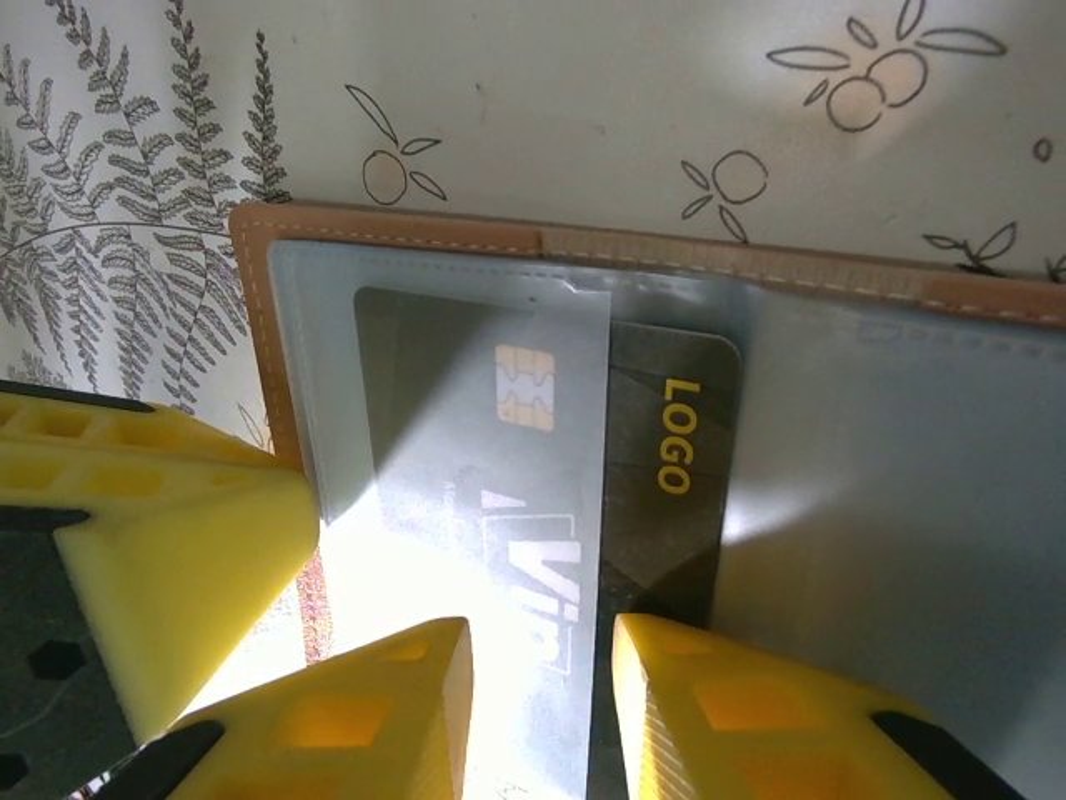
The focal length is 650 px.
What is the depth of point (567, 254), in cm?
8.1
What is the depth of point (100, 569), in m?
0.08
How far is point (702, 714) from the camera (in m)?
0.07
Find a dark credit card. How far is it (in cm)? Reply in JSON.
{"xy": [675, 379], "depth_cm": 7.7}
